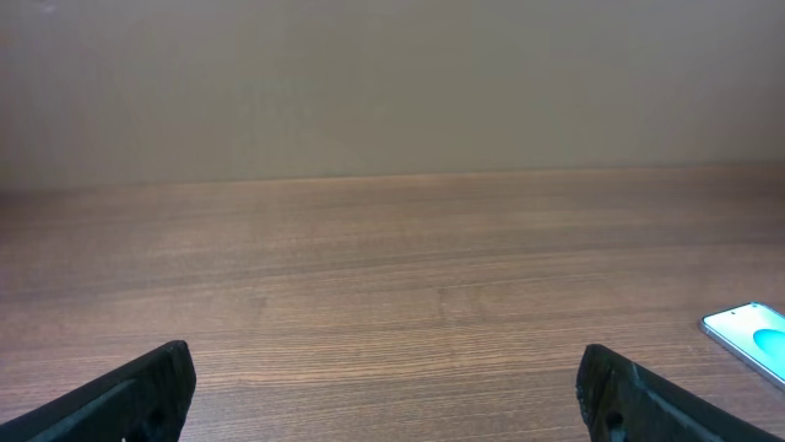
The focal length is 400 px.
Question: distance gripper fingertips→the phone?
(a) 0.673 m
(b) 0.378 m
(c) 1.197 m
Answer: (b) 0.378 m

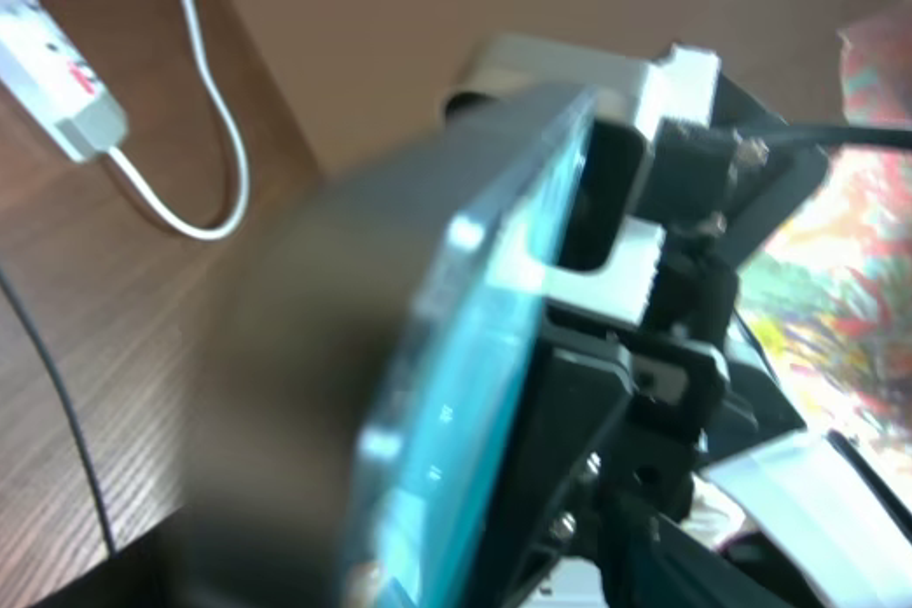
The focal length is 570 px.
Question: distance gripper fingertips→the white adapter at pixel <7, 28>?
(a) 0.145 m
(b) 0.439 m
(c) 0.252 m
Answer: (b) 0.439 m

